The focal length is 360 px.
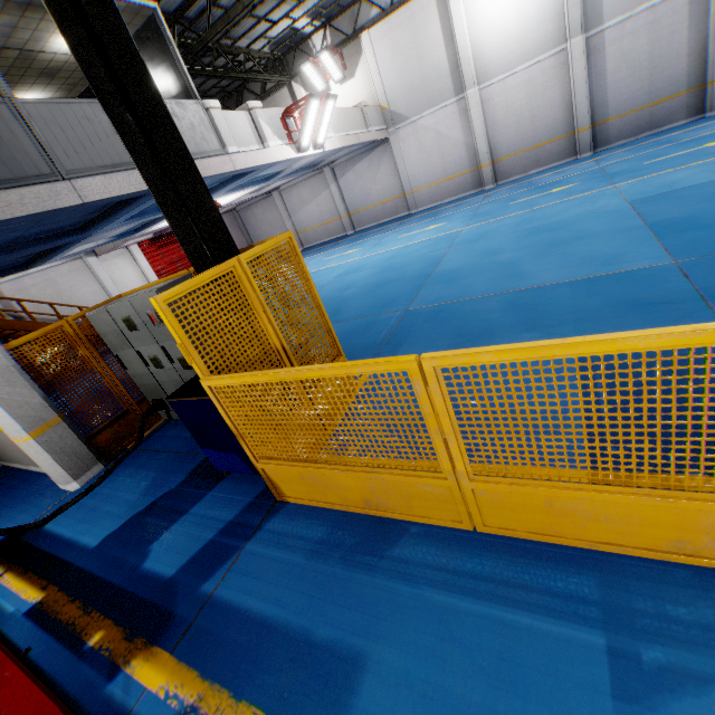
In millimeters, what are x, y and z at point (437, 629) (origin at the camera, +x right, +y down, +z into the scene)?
(484, 1648, 2166)

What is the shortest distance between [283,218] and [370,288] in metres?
16.1

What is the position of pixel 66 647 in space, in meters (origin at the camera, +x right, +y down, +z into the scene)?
(-2.46, 2.45, 3.02)

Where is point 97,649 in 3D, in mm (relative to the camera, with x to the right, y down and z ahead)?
(-2103, 2365, 2895)

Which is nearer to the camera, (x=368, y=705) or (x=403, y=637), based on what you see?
(x=368, y=705)

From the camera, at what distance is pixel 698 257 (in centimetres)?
480

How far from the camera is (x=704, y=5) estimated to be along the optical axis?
11969 millimetres

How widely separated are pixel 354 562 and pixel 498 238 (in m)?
8.61

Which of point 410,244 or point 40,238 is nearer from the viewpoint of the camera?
point 40,238

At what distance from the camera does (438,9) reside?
1467cm

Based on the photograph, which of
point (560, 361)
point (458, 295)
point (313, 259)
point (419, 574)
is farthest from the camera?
point (313, 259)

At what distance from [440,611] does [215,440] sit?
2.71 meters

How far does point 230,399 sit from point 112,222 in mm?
9070

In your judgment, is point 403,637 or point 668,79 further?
point 668,79

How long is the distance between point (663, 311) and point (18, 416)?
832cm

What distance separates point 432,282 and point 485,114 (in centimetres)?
1274

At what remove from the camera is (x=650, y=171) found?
30.8 feet

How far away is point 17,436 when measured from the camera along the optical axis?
5.02m

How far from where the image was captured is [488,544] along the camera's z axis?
2.50m

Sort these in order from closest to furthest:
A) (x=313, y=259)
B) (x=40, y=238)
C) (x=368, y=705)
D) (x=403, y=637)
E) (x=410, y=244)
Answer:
(x=368, y=705) < (x=403, y=637) < (x=40, y=238) < (x=410, y=244) < (x=313, y=259)

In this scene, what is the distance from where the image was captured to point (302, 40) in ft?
56.4

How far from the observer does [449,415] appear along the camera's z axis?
2.15 m

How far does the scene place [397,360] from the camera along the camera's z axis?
207 centimetres
